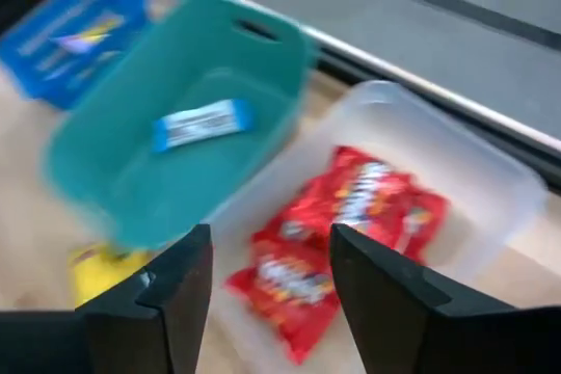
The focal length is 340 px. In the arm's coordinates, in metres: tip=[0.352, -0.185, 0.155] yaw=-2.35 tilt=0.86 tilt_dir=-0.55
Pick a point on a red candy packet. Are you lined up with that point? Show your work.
Red candy packet: at (285, 287)
Spot straight below the gripper: (315, 303)
Gap right in the picture ≈ -0.019 m
Gap up in the picture ≈ 0.011 m
Picture right, in the arm's axes = (cos(yaw), sin(yaw)) = (cos(-2.35), sin(-2.35)) = (-0.703, -0.711)
Picture up, in the arm's axes = (-sin(yaw), cos(yaw)) = (0.711, -0.703)
Move = gap right × picture right + gap up × picture up = -0.019 × (-0.703, -0.711) + 0.011 × (0.711, -0.703) = (0.021, 0.006) m
New position = tip + move = (0.352, -0.185) + (0.021, 0.006) = (0.373, -0.179) m
Length of the move = √(0.021² + 0.006²) = 0.022 m
Lined up (within 0.02 m)? 0.022 ≥ 0.02, so no
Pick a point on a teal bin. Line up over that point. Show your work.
Teal bin: at (222, 52)
Spot straight below the gripper: (315, 303)
Gap right in the picture ≈ -0.066 m
Gap up in the picture ≈ 0.230 m
Picture right, in the arm's axes = (cos(yaw), sin(yaw)) = (cos(-2.35), sin(-2.35)) = (-0.703, -0.711)
Picture up, in the arm's axes = (-sin(yaw), cos(yaw)) = (0.711, -0.703)
Move = gap right × picture right + gap up × picture up = -0.066 × (-0.703, -0.711) + 0.230 × (0.711, -0.703) = (0.210, -0.115) m
New position = tip + move = (0.352, -0.185) + (0.210, -0.115) = (0.562, -0.300) m
Length of the move = √(0.210² + (-0.115)²) = 0.239 m
Already lined up (within 0.02 m)? 0.239 ≥ 0.02, so no
